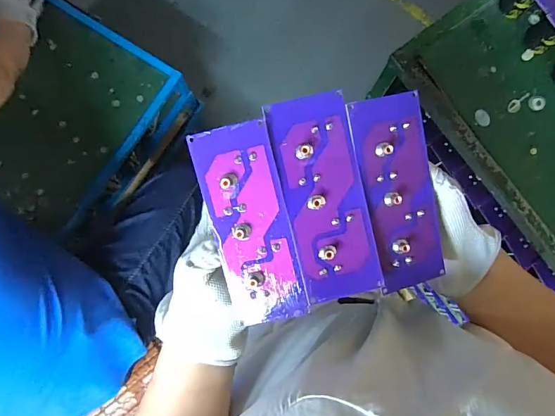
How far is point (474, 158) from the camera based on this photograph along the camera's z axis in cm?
44.0

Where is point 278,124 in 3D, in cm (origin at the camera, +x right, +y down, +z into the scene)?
(0.3, -5.5, 26.1)

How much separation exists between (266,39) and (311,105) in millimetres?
1523

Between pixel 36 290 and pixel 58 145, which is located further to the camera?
pixel 58 145

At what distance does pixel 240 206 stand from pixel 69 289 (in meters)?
0.49

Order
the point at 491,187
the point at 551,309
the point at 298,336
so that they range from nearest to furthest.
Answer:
the point at 551,309, the point at 298,336, the point at 491,187

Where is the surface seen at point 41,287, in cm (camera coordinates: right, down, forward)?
(-32.7, 11.2, 59.6)

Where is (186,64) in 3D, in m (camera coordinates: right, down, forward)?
(-0.310, -0.504, 1.417)

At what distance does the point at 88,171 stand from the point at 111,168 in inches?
1.99

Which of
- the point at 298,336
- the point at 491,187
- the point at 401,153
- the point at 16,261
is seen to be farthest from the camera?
the point at 16,261

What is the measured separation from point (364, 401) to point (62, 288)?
56.1cm

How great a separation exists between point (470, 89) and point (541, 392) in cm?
35.6

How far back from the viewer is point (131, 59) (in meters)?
1.05

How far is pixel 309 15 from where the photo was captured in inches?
63.98

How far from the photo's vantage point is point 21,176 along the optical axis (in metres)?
1.03

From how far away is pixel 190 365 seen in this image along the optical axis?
1.037 ft

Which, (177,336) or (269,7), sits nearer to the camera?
(177,336)

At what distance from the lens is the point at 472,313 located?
1.044ft

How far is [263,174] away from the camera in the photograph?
10.37 inches

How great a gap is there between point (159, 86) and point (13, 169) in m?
0.40

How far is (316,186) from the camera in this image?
26.4cm

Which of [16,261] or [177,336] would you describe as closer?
[177,336]

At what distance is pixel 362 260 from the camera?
26.6 centimetres
